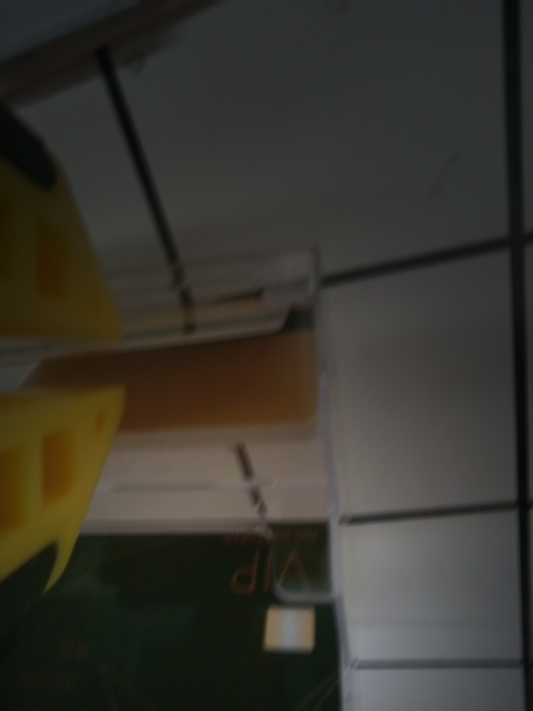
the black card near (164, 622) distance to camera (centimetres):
10.2
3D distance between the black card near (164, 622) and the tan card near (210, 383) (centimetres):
5.7
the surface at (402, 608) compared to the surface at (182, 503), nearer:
surface at (182, 503)
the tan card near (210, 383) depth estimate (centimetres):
10.5
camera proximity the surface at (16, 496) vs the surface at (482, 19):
surface at (16, 496)
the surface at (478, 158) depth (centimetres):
11.4
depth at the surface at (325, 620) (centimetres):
9.6
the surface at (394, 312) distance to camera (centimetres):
13.6
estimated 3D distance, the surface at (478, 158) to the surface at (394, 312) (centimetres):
4.7
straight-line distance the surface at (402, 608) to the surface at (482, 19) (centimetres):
21.5
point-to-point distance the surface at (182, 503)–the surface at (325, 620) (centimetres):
4.7
